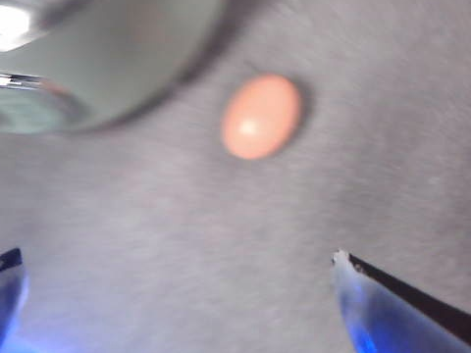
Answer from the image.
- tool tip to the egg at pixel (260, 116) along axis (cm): 16.1
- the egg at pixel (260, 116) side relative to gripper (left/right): right
